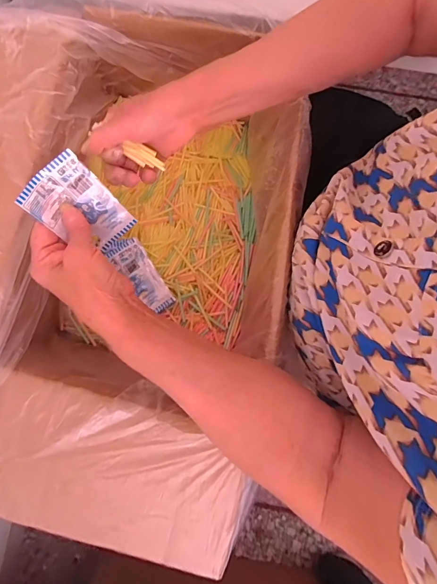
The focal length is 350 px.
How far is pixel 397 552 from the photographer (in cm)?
24.2

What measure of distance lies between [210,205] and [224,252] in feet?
0.24

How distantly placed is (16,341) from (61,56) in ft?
0.91

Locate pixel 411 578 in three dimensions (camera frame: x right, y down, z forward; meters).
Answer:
(0.098, 0.145, 0.233)

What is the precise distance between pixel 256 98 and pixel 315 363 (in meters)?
0.25

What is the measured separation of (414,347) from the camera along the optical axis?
0.24 meters

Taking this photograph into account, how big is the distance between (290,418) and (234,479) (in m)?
0.09

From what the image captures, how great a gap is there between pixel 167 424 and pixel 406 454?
0.17m

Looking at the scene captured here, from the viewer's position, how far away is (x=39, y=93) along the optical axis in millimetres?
290

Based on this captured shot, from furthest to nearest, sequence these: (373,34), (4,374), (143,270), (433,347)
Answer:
1. (143,270)
2. (4,374)
3. (373,34)
4. (433,347)

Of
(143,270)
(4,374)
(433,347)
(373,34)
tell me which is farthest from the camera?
(143,270)

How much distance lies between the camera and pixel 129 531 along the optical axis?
13.27 inches

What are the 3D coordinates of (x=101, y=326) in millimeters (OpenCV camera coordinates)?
(-97, 24, 282)

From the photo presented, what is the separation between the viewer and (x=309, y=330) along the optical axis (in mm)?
341

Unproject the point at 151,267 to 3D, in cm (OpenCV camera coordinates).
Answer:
(-9.7, -4.0, 47.2)

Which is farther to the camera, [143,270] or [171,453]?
[143,270]

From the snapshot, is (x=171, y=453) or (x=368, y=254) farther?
(x=171, y=453)

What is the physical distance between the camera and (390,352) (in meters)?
0.25

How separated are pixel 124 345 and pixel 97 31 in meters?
0.33

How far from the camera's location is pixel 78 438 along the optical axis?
30.5 centimetres

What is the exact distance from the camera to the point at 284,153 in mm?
361

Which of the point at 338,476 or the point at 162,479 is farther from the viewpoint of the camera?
the point at 162,479

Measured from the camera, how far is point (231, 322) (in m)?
0.51
